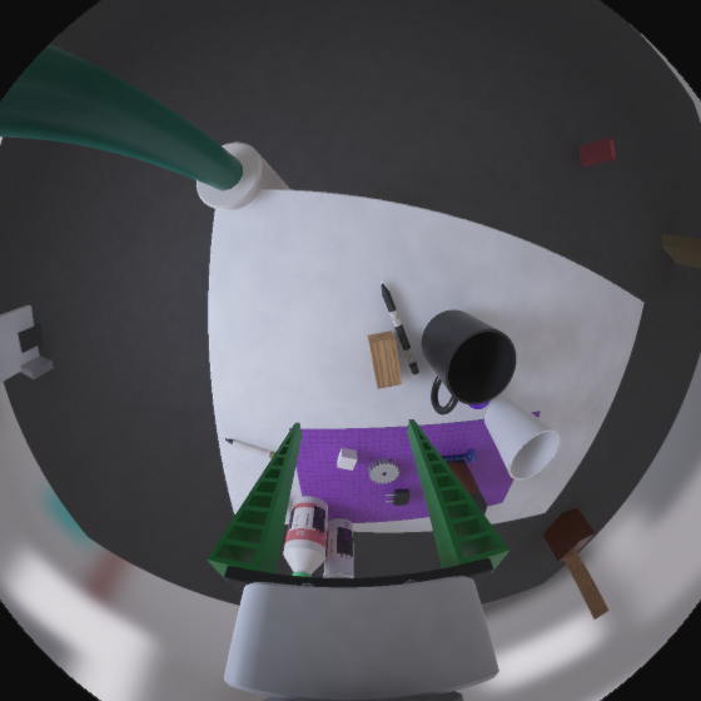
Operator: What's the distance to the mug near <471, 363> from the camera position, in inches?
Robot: around 13.4in
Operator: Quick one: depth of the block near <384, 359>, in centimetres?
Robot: around 31.5cm
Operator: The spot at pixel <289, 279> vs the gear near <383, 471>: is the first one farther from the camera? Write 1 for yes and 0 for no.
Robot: 0
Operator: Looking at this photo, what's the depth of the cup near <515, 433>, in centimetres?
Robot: around 29.4cm
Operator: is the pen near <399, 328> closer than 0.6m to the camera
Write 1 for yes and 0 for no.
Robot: 1
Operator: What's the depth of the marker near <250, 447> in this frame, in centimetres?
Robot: around 39.0cm
